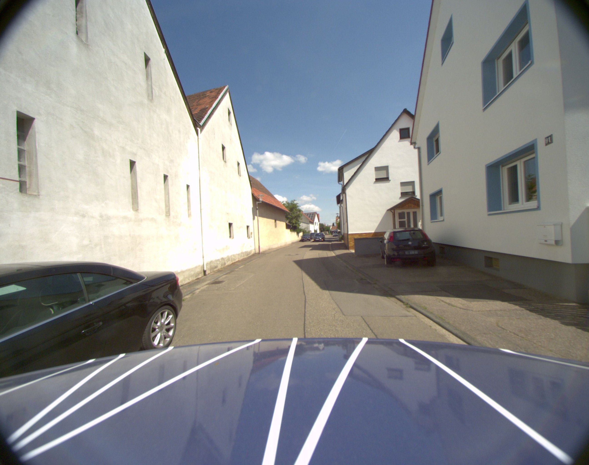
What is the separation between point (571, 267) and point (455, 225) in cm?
446

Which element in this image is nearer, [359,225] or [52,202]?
[52,202]

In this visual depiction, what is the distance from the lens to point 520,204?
199 inches

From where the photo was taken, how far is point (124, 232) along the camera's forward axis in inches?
190

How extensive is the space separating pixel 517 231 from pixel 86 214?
9.06m

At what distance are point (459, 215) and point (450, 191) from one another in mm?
1135

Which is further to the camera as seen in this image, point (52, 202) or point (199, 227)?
point (199, 227)

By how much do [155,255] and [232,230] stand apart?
6574mm

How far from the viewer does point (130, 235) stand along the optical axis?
497 cm

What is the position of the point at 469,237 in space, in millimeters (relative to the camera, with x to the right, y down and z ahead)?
(5669, 101, 6743)

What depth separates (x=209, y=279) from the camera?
8466 mm

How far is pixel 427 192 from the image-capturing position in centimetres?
1050

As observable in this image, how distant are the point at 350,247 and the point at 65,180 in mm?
15376

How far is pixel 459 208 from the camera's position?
7.25 m

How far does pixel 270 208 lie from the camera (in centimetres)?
2246

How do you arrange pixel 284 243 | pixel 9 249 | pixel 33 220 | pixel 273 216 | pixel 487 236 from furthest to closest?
pixel 284 243, pixel 273 216, pixel 487 236, pixel 33 220, pixel 9 249

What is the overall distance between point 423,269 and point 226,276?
25.8 ft

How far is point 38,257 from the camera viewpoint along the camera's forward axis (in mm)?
3250

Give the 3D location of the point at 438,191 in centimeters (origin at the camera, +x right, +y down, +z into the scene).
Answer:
(627, -192, 908)

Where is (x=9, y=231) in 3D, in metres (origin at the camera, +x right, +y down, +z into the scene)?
(-4.07, -0.05, 2.94)

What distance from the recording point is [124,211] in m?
4.88

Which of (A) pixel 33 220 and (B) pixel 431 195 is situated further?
(B) pixel 431 195

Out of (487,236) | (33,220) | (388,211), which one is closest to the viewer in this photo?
(33,220)
